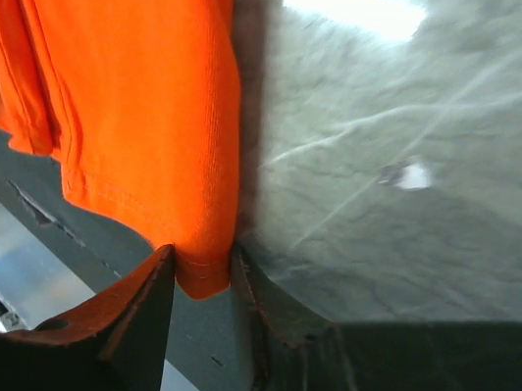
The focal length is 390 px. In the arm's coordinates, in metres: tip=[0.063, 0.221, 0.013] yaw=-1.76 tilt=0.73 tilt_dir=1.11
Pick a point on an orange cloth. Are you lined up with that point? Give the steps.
Orange cloth: pixel (106, 73)
Where the gripper would land, going straight down: (202, 253)
Offset right in the image ~ -0.052 m
Offset up in the image ~ 0.056 m
Image right, in the arm's axes = (cos(yaw), sin(yaw)) = (cos(-1.76), sin(-1.76)) = (-0.188, -0.982)
Image up, in the arm's axes = (-sin(yaw), cos(yaw)) = (0.982, -0.188)
Move = offset right * image right + offset up * image up = -0.052 * (-0.188, -0.982) + 0.056 * (0.982, -0.188) = (0.065, 0.041) m
Target = tip + move = (0.063, 0.221) + (0.065, 0.041) = (0.128, 0.262) m
Distance to move = sqrt(0.065**2 + 0.041**2) = 0.077 m
Lined up (within 0.02 m)? 0.077 >= 0.02, so no
